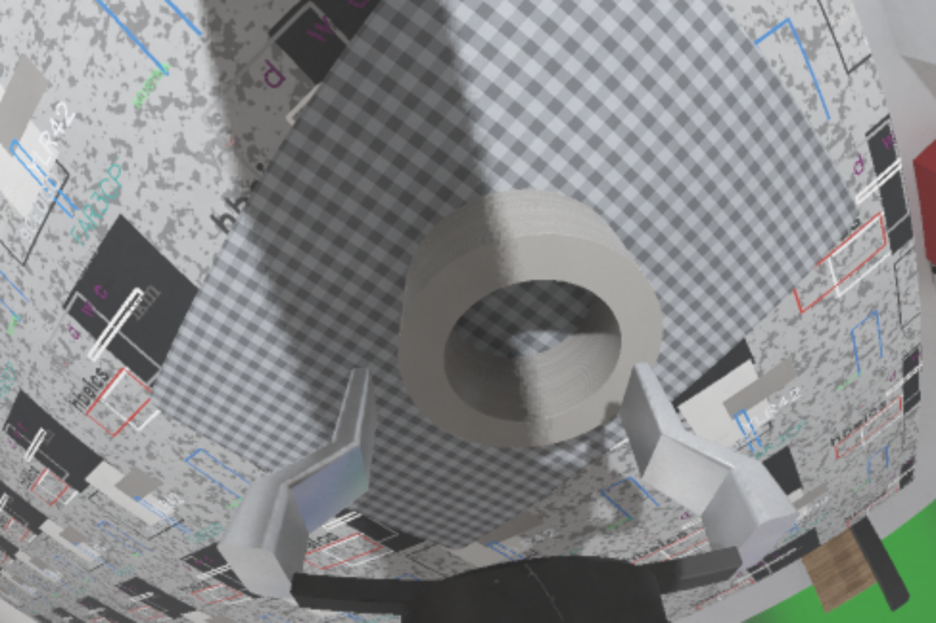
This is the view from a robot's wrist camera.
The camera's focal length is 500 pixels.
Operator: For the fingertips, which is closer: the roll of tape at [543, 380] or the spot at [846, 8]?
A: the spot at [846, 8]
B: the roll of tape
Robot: B
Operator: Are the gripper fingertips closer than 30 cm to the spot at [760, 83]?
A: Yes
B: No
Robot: A
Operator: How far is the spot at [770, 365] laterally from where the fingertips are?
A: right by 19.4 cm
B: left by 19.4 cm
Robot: A
